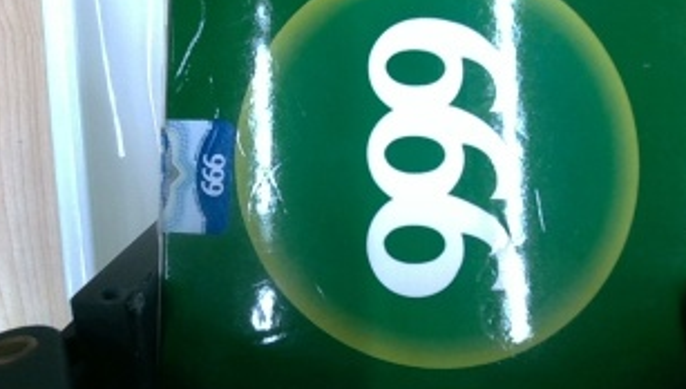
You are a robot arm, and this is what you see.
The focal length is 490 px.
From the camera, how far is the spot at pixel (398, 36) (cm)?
7.2
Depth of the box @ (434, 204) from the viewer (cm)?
7.1
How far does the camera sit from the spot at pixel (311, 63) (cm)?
7.2
